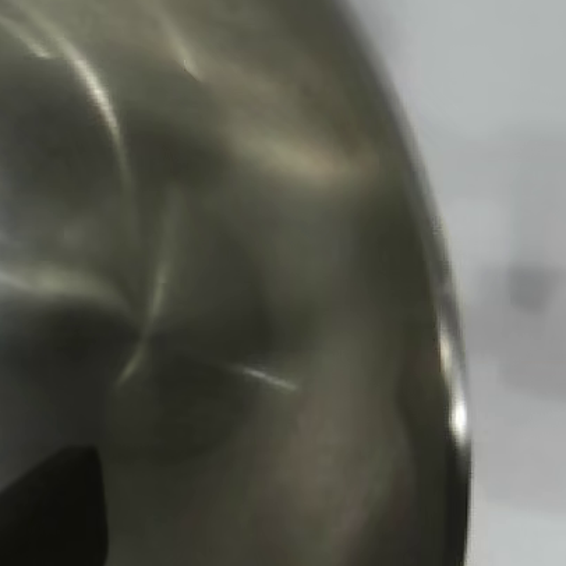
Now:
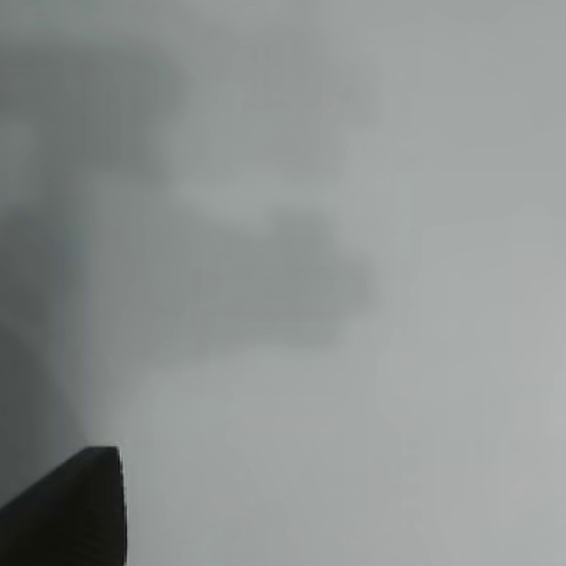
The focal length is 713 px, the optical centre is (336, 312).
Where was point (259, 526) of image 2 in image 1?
out of view
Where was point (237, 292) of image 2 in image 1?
out of view
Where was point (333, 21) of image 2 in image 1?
out of view
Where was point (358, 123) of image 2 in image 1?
out of view
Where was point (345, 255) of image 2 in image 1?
out of view
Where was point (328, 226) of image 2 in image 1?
out of view
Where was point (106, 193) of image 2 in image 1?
out of view
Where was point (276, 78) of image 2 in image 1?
out of view
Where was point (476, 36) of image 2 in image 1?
out of view
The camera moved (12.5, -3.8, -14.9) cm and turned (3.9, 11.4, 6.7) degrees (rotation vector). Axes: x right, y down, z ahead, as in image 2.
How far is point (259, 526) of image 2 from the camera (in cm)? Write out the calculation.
In image 1: out of view, so can't triangulate
Estimated depth ≈ 34.5 cm
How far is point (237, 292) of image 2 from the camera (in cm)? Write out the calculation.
In image 1: out of view, so can't triangulate
Estimated depth ≈ 34.8 cm
